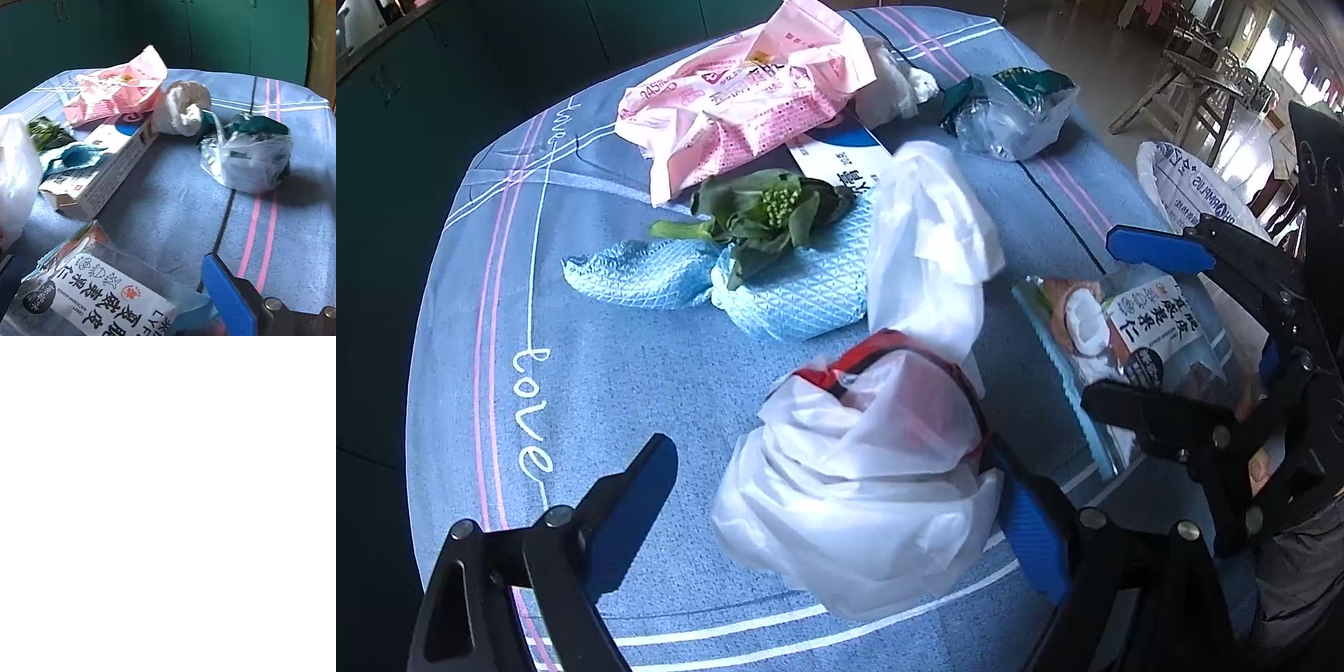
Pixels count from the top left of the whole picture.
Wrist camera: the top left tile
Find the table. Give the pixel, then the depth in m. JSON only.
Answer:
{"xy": [288, 219], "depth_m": 0.156}

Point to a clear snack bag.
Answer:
[101,310]

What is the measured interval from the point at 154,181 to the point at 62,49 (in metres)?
1.09

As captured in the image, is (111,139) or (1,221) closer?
(1,221)

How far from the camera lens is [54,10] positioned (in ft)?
2.77

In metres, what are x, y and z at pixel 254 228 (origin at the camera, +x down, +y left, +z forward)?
(0.040, -0.062, 0.153)

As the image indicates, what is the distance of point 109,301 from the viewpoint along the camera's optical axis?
0.269 feet

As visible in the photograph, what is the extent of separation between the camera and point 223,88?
12.89 inches

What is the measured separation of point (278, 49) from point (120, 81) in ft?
5.13

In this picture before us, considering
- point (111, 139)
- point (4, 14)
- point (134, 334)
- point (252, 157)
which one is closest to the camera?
point (134, 334)

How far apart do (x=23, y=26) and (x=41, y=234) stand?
0.98m

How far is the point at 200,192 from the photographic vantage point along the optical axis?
0.585 ft

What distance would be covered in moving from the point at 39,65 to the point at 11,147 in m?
0.96

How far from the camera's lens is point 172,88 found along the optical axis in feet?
0.69

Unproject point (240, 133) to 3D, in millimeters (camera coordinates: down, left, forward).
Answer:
(-22, -47, 146)

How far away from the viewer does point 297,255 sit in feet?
0.44

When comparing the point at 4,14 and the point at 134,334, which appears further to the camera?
the point at 4,14

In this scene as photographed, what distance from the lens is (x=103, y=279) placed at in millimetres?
88

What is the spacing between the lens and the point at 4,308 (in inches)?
2.55
